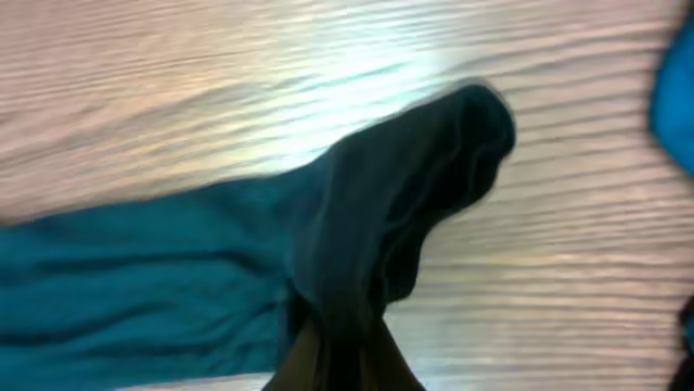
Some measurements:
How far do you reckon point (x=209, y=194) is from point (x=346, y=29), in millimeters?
~133 millimeters
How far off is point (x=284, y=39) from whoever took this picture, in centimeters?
21.1 centimeters from the camera.
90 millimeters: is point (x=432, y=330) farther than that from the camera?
Yes
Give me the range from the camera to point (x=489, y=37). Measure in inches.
Roughly 7.8 inches from the viewpoint.
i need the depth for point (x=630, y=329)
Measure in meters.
Approximately 0.210 meters.
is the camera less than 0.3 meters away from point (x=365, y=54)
Yes
